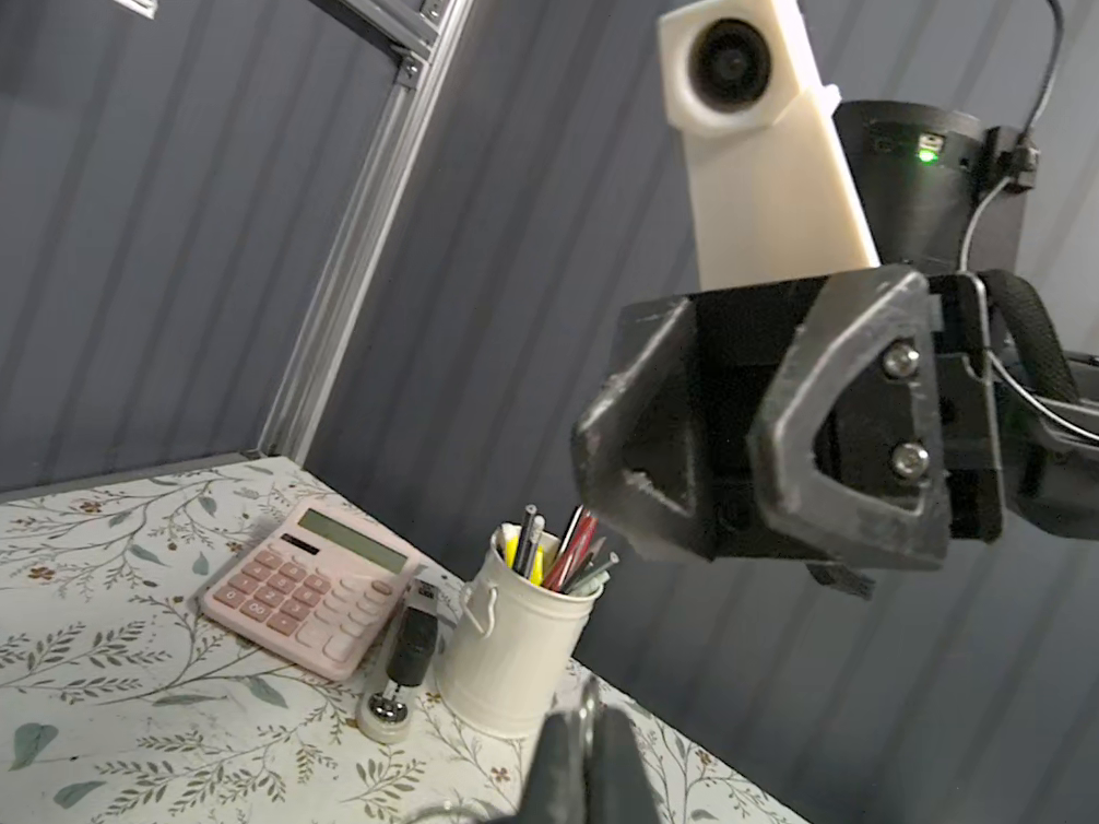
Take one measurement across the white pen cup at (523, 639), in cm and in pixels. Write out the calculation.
True span ~ 8.6 cm
Edges: (460, 611), (567, 659)
Span in pixels = sqrt((567 - 460)**2 + (659 - 611)**2) = 117 px
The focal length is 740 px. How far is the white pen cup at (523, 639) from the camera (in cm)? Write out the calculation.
Depth = focal length * true span / span in pixels = 740 * 8.6 / 117 = 54.4 cm
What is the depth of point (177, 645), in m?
0.490
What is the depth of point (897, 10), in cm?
65.9
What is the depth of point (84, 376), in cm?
60.6
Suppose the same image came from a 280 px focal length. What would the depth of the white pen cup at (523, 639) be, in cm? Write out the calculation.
Depth = focal length * true span / span in pixels = 280 * 8.6 / 117 = 20.6 cm
